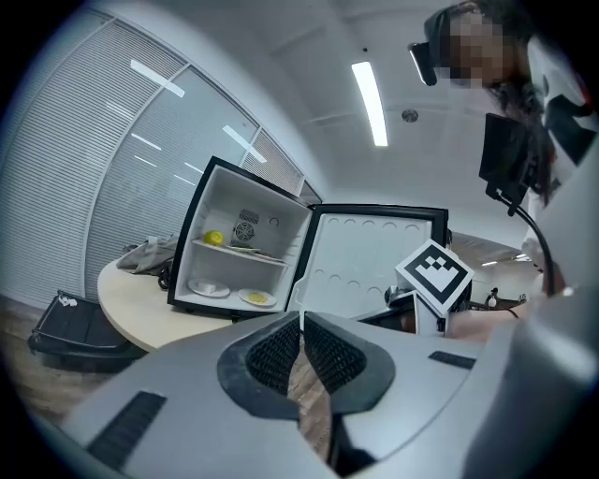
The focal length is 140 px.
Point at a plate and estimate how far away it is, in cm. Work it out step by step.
Pixel: (244, 293)
Opposite edges: (239, 294), (276, 301)
Apparent size = sqrt((276 - 239)^2 + (301 - 294)^2) = 38 px
Real size ≈ 14.8 cm
Distance from the camera = focal length * real size / apparent size = 140 * 14.8 / 38 = 54.5 cm
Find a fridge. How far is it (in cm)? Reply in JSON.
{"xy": [279, 254], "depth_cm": 64.9}
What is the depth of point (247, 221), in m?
0.616
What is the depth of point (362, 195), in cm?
274.0
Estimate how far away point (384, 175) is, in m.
2.516
